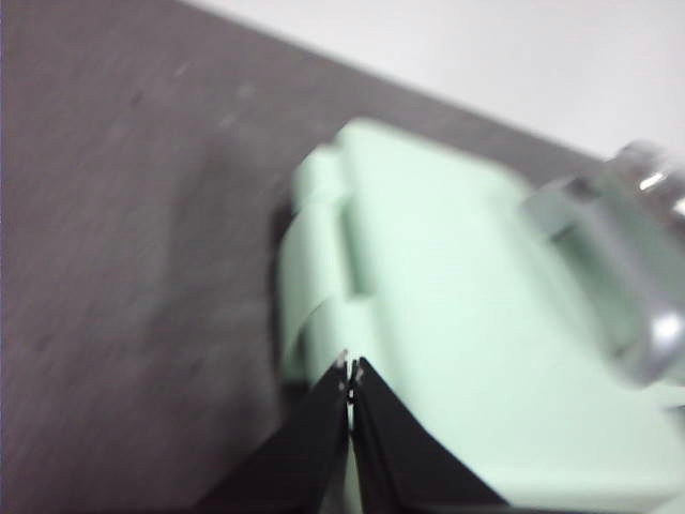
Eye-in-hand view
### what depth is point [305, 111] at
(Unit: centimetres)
54 centimetres, roughly.

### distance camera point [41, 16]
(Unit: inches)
I'd estimate 18 inches.

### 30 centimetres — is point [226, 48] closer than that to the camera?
No.

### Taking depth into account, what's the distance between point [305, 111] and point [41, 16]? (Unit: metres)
About 0.26 metres, straight-line.

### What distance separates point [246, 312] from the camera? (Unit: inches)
Close to 12 inches.

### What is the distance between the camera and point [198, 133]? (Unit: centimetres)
Somewhere near 42 centimetres.

